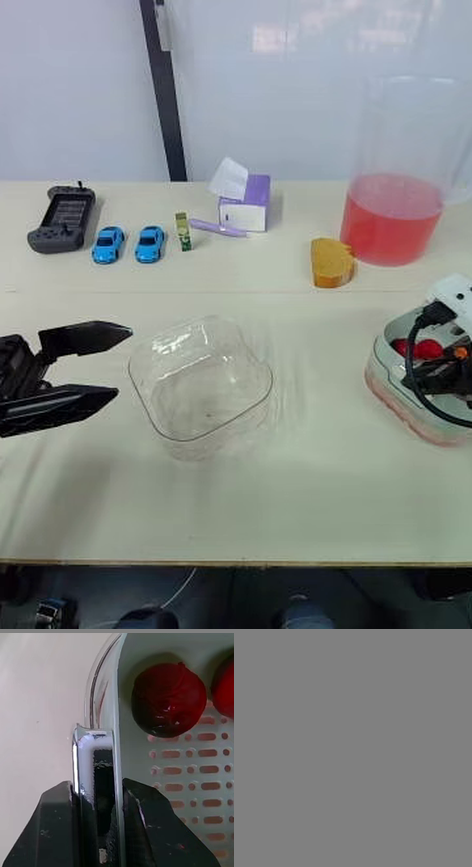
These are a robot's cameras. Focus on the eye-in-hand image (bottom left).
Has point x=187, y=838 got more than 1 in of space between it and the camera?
Yes
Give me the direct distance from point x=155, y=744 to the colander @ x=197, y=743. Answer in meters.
~0.018 m
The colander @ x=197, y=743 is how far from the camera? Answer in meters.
0.152 m or so.
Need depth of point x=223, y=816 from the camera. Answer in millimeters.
150 mm or so.
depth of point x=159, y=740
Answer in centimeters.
About 15.1 cm.
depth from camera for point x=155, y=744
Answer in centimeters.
The depth is 15.1 cm.
